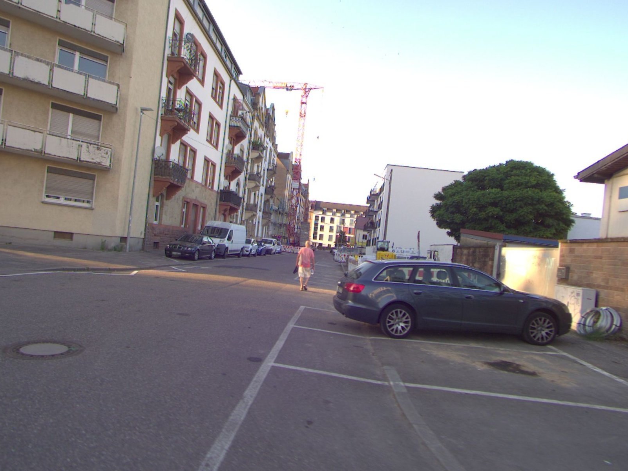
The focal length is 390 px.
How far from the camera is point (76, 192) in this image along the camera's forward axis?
1821cm

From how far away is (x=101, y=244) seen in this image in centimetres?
1890

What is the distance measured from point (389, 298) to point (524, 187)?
16352 mm

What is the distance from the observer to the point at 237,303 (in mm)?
8931

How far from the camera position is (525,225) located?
67.3ft

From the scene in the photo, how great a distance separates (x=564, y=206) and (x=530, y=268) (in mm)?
8923

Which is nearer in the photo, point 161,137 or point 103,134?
point 103,134

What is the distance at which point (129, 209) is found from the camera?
20445 millimetres

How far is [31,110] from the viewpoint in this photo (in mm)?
16892

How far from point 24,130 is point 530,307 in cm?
1905

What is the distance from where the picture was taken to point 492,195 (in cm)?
2000

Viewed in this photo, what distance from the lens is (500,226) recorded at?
20.3m

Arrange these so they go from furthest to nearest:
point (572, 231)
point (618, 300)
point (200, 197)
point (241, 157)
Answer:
point (241, 157)
point (200, 197)
point (572, 231)
point (618, 300)

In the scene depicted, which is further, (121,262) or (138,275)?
(121,262)

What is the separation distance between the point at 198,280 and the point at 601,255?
11120 millimetres

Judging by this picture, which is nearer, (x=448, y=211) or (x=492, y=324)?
(x=492, y=324)

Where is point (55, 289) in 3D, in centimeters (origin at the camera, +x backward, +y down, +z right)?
(-794, 109, -544)

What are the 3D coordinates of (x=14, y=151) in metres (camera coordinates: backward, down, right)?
(-16.24, -3.43, -12.78)

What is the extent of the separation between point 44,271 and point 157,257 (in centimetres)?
876

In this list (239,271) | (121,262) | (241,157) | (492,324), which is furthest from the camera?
(241,157)

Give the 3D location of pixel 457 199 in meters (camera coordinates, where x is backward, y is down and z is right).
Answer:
(-21.28, -1.84, 7.77)

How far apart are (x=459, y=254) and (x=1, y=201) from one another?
2095cm

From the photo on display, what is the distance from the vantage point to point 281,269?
21.3 m
